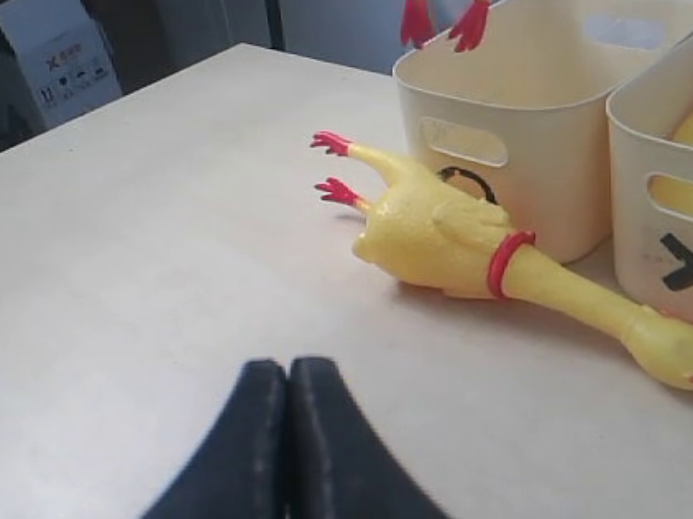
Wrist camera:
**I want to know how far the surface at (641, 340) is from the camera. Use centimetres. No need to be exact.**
53 cm.

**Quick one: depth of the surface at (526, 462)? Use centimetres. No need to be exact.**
50 cm.

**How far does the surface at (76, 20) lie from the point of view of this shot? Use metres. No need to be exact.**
1.75 m.

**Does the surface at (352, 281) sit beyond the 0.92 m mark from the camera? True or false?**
False.

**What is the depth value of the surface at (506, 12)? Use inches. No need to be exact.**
29 in.

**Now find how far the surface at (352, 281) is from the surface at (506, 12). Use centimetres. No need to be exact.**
29 cm.

